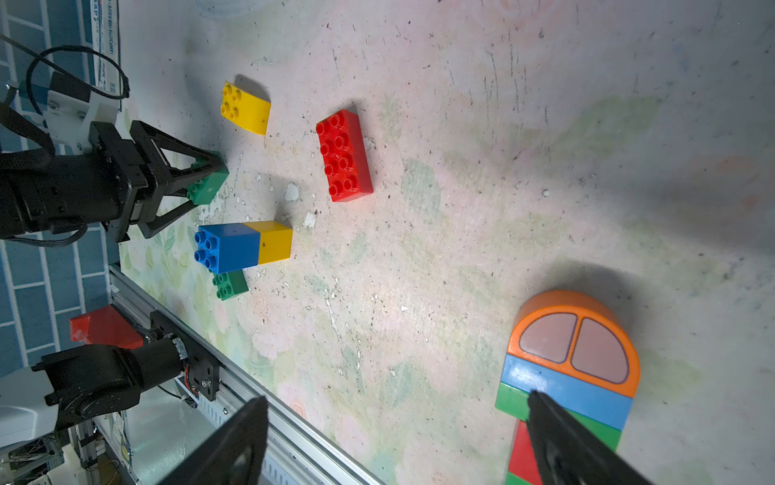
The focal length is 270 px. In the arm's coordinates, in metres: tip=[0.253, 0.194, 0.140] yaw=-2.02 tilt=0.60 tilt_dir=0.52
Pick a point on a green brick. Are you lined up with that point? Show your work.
Green brick: pixel (512, 398)
Spot straight below the gripper: (476, 300)
Offset right in the image ≈ 0.031 m
Offset up in the image ≈ -0.046 m
Image right, in the arm's axes = (cos(yaw), sin(yaw)) = (cos(-2.02), sin(-2.02)) = (-0.434, -0.901)
Image up, in the arm's axes = (-sin(yaw), cos(yaw)) = (0.901, -0.434)
Move = offset right * image right + offset up * image up = 0.031 * (-0.434, -0.901) + (-0.046) * (0.901, -0.434) = (-0.055, -0.008) m
Goal = tip + move = (0.253, 0.194) + (-0.055, -0.008) = (0.198, 0.186) m
Distance to move = sqrt((-0.055)^2 + (-0.008)^2) = 0.056 m
Lined up (within 0.02 m)? 0.056 >= 0.02, so no
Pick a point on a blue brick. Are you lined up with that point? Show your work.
Blue brick: pixel (227, 243)
Spot straight below the gripper: (476, 300)
Offset right in the image ≈ -0.202 m
Offset up in the image ≈ 0.034 m
Image right, in the arm's axes = (cos(yaw), sin(yaw)) = (cos(-2.02), sin(-2.02)) = (-0.434, -0.901)
Image up, in the arm's axes = (-sin(yaw), cos(yaw)) = (0.901, -0.434)
Move = offset right * image right + offset up * image up = -0.202 * (-0.434, -0.901) + 0.034 * (0.901, -0.434) = (0.118, 0.167) m
Goal = tip + move = (0.253, 0.194) + (0.118, 0.167) = (0.371, 0.361) m
Distance to move = sqrt(0.118^2 + 0.167^2) = 0.204 m
Lined up (within 0.02 m)? 0.204 >= 0.02, so no
